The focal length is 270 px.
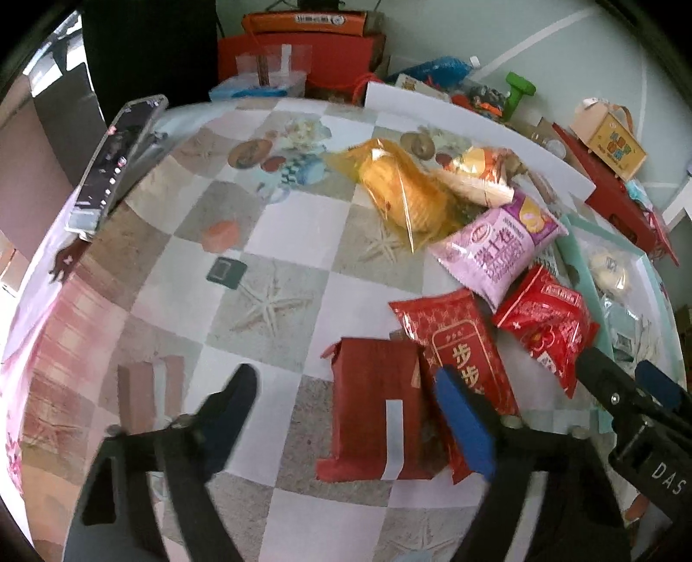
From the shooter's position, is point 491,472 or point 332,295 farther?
point 332,295

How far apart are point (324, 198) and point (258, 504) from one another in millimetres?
213

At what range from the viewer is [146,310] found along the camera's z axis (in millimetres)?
139

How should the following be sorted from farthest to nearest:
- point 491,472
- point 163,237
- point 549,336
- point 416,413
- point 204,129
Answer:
point 204,129 > point 163,237 > point 549,336 > point 416,413 > point 491,472

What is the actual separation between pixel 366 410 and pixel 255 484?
0.247ft

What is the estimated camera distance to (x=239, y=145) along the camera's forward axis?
22.1 cm

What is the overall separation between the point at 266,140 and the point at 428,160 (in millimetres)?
167

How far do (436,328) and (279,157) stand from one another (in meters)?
0.199

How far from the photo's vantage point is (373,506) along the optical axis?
0.112 metres

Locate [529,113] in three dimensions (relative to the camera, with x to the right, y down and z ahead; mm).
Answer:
(455, -455, 417)

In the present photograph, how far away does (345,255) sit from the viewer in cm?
17.7

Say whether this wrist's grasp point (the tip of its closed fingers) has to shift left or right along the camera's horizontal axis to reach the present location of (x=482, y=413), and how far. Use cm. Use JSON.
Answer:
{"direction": "right", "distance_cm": 4.5}

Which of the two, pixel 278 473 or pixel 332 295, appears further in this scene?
pixel 332 295

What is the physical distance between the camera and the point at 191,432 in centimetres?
6.0

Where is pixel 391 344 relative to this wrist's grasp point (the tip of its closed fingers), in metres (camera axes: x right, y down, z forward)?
(0.023, -0.012, -0.003)

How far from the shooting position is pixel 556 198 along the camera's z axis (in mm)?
258

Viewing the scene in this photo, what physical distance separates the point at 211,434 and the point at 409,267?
0.510ft

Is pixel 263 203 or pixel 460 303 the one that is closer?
pixel 460 303

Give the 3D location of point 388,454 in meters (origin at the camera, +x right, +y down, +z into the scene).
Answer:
(0.019, 0.070, 0.103)

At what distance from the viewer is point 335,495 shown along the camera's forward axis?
11.4 cm

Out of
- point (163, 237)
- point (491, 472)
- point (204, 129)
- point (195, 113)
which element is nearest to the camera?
point (491, 472)

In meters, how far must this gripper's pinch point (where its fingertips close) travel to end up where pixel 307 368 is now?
0.024

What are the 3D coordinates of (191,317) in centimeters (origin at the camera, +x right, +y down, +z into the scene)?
(-9.5, 1.2, 14.6)

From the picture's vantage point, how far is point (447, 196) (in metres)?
0.171

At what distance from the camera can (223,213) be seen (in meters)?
0.182

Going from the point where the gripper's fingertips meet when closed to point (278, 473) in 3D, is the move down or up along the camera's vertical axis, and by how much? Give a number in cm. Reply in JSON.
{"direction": "down", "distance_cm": 5.8}

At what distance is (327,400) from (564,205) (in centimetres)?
37.9
